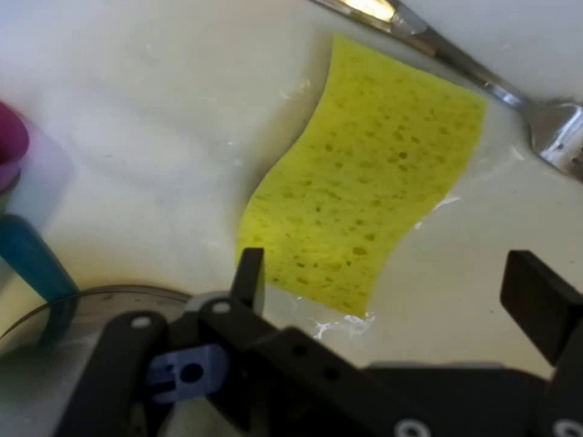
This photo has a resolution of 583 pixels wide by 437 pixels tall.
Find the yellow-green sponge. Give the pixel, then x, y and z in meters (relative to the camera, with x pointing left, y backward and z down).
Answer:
[356,176], at (-0.029, -0.201, -0.019)

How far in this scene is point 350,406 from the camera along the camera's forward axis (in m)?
0.073

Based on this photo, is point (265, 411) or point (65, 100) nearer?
point (265, 411)

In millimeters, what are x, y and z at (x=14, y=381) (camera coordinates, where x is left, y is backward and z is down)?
(124, -202, 73)

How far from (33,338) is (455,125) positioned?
225 mm

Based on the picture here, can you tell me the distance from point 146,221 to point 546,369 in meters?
0.230

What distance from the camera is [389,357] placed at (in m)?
0.247

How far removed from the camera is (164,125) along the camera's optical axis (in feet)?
0.704

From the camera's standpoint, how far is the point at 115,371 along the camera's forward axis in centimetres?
9.2

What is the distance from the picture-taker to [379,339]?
244 mm

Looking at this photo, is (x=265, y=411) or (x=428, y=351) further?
(x=428, y=351)

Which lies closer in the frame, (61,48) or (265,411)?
(265,411)

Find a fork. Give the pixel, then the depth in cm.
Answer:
(565, 133), 19.6 cm

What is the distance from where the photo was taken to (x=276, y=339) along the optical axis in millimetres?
95

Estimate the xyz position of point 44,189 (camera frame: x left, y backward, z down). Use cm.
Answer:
(12.7, -23.1, -1.5)

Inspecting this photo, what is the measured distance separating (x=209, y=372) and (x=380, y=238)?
11.7cm

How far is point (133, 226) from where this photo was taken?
0.767ft

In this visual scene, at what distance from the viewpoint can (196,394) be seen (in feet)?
0.385

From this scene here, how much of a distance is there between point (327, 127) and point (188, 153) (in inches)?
2.79
